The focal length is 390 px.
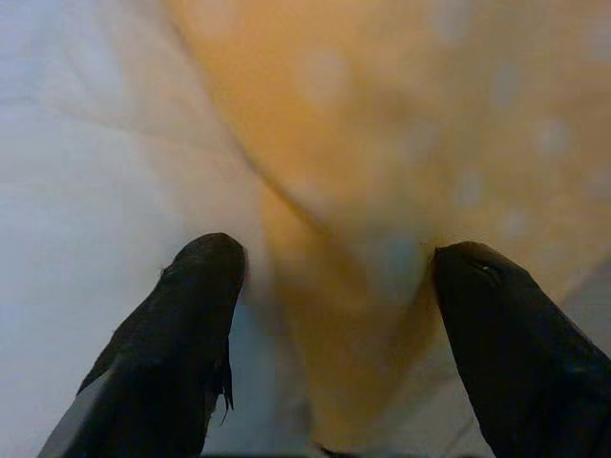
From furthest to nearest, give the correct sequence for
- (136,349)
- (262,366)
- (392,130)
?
(262,366)
(392,130)
(136,349)

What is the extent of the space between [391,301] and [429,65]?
0.054m

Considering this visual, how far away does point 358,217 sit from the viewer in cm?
8.7

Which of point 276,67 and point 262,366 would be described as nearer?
point 276,67

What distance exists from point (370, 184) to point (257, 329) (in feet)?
0.170

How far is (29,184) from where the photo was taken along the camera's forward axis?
0.099 m

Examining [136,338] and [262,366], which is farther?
[262,366]

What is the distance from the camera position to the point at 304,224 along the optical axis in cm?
9.2

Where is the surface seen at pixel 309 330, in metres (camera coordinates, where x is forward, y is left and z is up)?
(0.106, 0.000, -0.028)

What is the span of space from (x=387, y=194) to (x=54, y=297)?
8.3cm

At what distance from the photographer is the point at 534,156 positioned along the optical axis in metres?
0.104

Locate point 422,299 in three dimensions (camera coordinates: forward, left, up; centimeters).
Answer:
(9.7, -2.8, -1.8)

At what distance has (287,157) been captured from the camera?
8.4 centimetres

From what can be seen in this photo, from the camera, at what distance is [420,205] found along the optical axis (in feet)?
0.295

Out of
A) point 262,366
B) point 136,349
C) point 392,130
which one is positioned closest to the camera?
point 136,349

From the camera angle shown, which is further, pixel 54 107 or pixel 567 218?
pixel 567 218

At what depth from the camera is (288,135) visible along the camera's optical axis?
83mm

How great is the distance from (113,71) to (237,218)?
44mm

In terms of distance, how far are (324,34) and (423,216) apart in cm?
4.5

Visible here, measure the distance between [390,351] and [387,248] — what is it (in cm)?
3.0

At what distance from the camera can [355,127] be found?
0.266 ft

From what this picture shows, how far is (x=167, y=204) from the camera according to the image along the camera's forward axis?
9.8cm

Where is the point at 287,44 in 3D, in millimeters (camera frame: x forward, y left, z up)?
(76, 4, 36)
